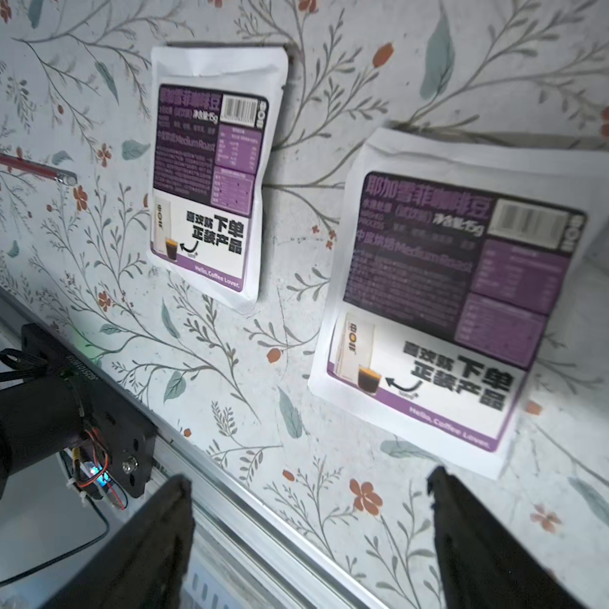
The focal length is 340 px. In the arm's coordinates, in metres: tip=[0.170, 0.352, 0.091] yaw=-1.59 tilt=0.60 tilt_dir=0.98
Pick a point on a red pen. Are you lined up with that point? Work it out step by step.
Red pen: pixel (22, 166)
Where the gripper would land, going straight down: (396, 397)
Offset right in the picture ≈ -0.337 m
Offset up in the picture ≈ 0.126 m
Picture right, in the arm's axes = (cos(yaw), sin(yaw)) = (cos(-1.59), sin(-1.59)) = (-0.019, -1.000)
Picture up, in the arm's axes = (-sin(yaw), cos(yaw)) = (1.000, -0.019)
Move = offset right × picture right + offset up × picture up = -0.337 × (-0.019, -1.000) + 0.126 × (1.000, -0.019) = (0.132, 0.335) m
Goal = tip + move = (0.170, 0.352) + (0.132, 0.335) = (0.302, 0.687) m
Length of the move = √(0.132² + 0.335²) = 0.360 m
Lined up (within 0.02 m)? 0.360 ≥ 0.02, so no
